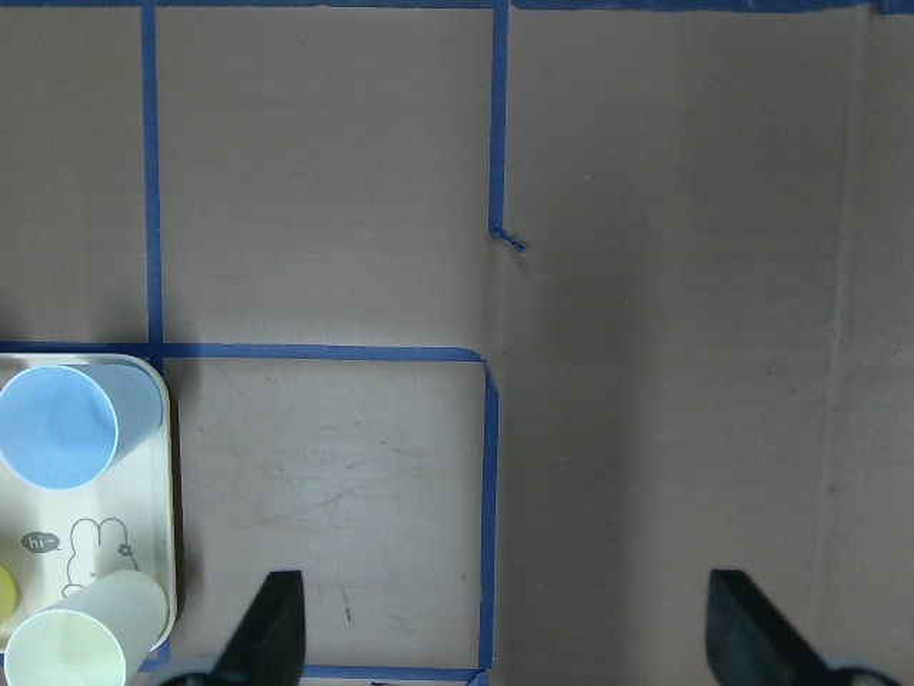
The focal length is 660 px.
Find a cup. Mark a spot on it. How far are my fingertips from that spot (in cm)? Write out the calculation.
Where the fingertips would meet: at (511, 583), depth: about 16.0 cm
Cup: at (72, 418), depth: about 45.8 cm
Ahead = object depth - fingertip depth = 45.8 - 16.0 = 29.8 cm
Right of the fingertips: about -28.2 cm
Down from the fingertips: about -0.7 cm
Total distance = sqrt(ahead^2 + right^2 + down^2) = sqrt(29.8^2 + (-28.2)^2 + (-0.7)^2) = 41.0 cm
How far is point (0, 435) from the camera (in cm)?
40.2
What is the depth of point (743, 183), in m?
0.455
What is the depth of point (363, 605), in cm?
48.9
